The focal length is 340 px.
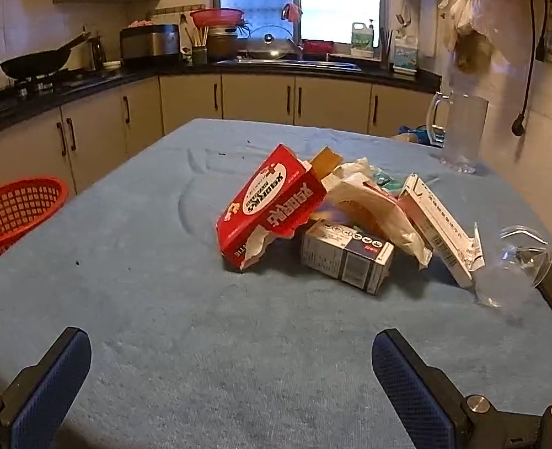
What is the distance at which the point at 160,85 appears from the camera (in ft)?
5.280

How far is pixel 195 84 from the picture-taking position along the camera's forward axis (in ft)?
5.198

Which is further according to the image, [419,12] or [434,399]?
[419,12]

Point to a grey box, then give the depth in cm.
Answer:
(345, 256), 28.1 cm

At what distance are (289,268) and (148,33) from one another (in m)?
1.680

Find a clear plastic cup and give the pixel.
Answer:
(513, 265)

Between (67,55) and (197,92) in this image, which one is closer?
(67,55)

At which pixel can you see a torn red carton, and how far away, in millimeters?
[269, 204], 284 millimeters

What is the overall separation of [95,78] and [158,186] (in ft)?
4.083

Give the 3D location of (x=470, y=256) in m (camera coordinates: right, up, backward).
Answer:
(0.197, -0.030, -0.299)

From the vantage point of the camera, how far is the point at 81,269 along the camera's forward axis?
274 millimetres

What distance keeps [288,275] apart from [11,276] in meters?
0.268

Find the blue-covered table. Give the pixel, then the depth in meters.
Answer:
(238, 347), 0.221 meters

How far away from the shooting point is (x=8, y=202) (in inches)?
16.87

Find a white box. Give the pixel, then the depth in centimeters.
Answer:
(437,226), 29.0 centimeters

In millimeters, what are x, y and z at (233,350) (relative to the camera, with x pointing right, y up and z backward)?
(-28, -86, -219)

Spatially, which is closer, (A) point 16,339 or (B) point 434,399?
(B) point 434,399

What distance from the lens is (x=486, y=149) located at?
0.910m

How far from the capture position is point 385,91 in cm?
145.3

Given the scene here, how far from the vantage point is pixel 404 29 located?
5.326ft

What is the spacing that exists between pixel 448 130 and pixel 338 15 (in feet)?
5.438

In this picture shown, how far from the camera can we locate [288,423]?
0.172 meters
